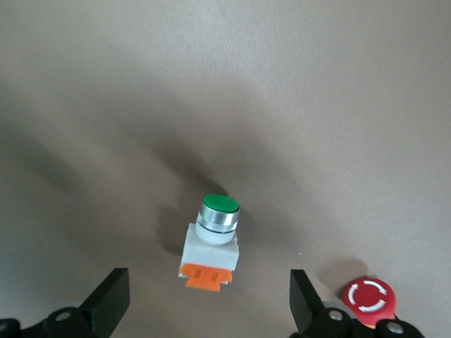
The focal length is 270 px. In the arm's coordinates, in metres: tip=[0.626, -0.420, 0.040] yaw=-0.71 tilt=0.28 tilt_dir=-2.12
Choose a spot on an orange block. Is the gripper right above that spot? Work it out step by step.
Orange block: pixel (205, 277)
Spot straight below the gripper: (210, 253)
Offset right in the image: about -0.005 m
Offset up in the image: about -0.017 m
Image right, in the arm's axes = (cos(yaw), sin(yaw)) = (cos(-0.71), sin(-0.71)) = (0.758, -0.652)
Image up, in the arm's axes = (-sin(yaw), cos(yaw)) = (0.652, 0.758)
Move = offset right * image right + offset up * image up = -0.005 * (0.758, -0.652) + (-0.017) * (0.652, 0.758) = (-0.015, -0.010) m
Target = tip + move = (0.626, -0.420) + (-0.015, -0.010) = (0.611, -0.430) m
Distance to move = sqrt((-0.015)^2 + (-0.010)^2) = 0.018 m
Lined up (within 0.02 m)? 0.018 < 0.02, so yes
